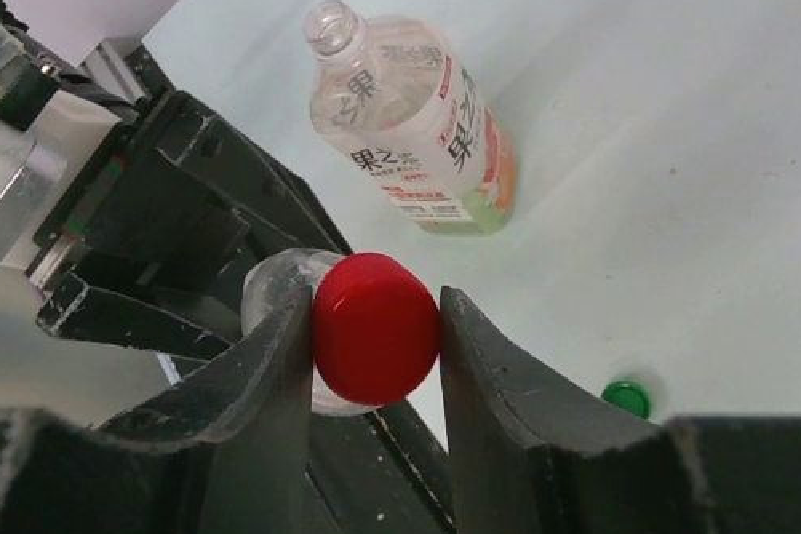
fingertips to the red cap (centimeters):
1.4
